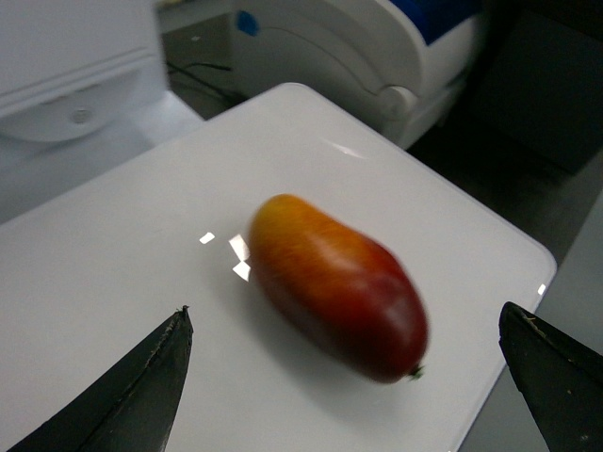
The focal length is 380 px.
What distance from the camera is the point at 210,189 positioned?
0.270m

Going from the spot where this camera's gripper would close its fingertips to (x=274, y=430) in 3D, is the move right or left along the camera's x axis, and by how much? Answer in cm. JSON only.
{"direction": "left", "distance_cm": 2.7}

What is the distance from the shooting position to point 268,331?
0.212 metres

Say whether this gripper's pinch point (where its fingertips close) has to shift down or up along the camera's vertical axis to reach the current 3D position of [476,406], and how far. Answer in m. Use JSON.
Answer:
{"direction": "down", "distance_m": 0.074}

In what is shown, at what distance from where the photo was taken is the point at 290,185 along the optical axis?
284mm

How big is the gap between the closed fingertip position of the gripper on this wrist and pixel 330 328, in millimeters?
86

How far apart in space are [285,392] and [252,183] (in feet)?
0.488

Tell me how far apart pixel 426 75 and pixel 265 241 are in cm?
21.9

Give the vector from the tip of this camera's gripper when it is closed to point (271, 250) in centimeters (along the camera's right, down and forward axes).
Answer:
(-2.9, -1.5, 9.5)

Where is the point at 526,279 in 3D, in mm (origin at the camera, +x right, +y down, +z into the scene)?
(155, 32, 273)

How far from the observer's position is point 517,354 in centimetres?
9.0

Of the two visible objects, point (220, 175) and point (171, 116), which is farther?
point (171, 116)

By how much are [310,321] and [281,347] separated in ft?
0.120

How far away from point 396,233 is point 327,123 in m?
0.116

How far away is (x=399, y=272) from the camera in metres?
0.188

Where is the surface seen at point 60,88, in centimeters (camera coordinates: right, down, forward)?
(-17.2, -10.0, 25.9)

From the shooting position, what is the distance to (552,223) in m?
0.405

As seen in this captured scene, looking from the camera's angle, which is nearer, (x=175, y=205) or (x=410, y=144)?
(x=175, y=205)

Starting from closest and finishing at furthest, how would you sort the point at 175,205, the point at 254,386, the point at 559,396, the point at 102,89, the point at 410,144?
the point at 559,396
the point at 254,386
the point at 175,205
the point at 102,89
the point at 410,144

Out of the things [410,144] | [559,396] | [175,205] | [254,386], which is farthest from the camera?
[410,144]

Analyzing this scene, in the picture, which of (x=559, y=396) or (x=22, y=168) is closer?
(x=559, y=396)

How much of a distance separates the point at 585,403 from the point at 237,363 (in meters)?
0.162

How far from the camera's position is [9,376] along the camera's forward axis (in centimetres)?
18.7

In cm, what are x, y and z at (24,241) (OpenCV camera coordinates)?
(-17.5, 0.4, 22.9)

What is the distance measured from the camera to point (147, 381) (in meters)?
0.077

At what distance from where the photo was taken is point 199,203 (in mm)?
261

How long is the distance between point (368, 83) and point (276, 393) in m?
0.252
